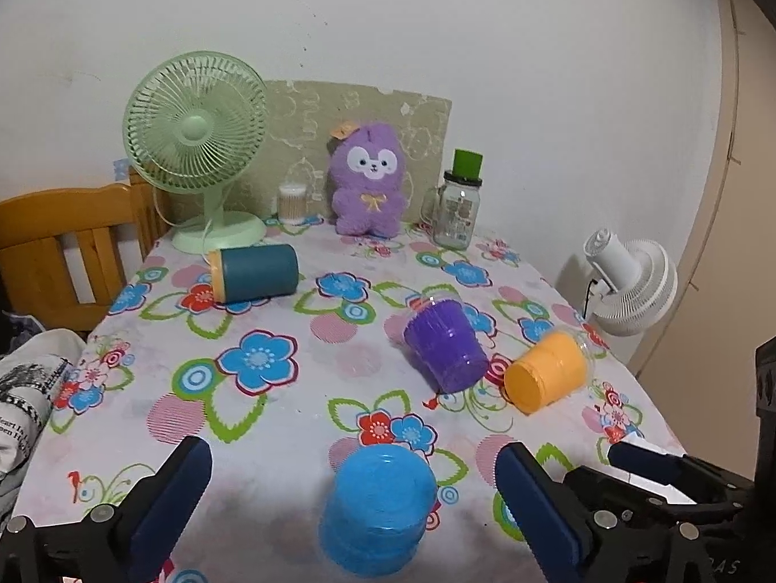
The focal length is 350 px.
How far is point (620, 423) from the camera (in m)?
0.312
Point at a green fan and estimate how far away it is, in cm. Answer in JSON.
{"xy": [193, 127], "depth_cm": 37.0}
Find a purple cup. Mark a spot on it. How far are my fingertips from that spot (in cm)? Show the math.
Where the fingertips would meet: at (349, 430), depth ≈ 13.1 cm
Purple cup: at (440, 336), depth ≈ 32.1 cm
Ahead = object depth - fingertip depth = 32.1 - 13.1 = 19.0 cm
Right of the fingertips ≈ 8.5 cm
Down from the fingertips ≈ -3.7 cm
Straight-line distance = sqrt(ahead^2 + right^2 + down^2) = sqrt(19.0^2 + 8.5^2 + (-3.7)^2) = 21.1 cm
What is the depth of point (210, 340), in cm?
36.7
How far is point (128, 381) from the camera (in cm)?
30.5
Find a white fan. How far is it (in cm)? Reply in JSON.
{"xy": [638, 272], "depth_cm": 65.2}
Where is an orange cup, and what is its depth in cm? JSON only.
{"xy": [555, 368], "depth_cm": 29.6}
